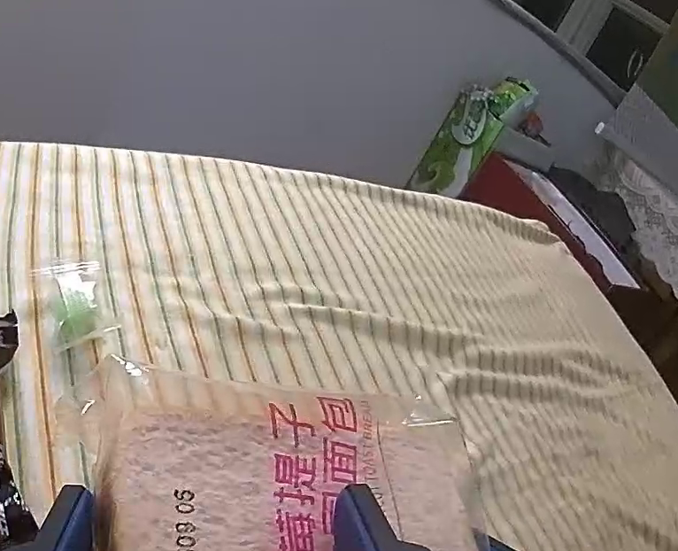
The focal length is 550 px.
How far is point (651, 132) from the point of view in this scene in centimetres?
108.6

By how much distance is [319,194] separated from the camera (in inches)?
11.97

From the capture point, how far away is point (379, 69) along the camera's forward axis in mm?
779

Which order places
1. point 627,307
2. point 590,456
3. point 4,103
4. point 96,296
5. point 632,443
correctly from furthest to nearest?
point 627,307, point 4,103, point 632,443, point 590,456, point 96,296

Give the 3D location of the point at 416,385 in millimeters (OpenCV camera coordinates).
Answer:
(33, 44, 222)

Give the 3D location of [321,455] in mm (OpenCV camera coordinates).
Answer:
(-3, 40, 119)

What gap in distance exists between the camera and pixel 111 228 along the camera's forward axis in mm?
204

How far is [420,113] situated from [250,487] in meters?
0.853

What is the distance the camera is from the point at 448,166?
3.013ft

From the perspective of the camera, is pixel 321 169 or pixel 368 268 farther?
pixel 321 169

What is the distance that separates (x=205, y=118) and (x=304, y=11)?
200 millimetres

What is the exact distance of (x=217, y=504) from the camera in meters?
0.099

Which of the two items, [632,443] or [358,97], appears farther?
[358,97]

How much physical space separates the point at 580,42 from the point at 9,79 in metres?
2.027

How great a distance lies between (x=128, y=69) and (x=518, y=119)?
0.624m

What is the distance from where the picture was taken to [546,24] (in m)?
1.815

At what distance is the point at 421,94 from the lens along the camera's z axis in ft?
2.789

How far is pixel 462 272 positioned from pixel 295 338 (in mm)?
147

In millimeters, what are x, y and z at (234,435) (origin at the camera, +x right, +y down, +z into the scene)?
(-22, 34, 111)

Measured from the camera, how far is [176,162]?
26.2 cm

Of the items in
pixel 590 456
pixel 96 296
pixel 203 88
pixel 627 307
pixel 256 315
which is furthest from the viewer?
pixel 627 307

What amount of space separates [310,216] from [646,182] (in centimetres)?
111.0

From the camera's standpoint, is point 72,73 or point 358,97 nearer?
point 72,73
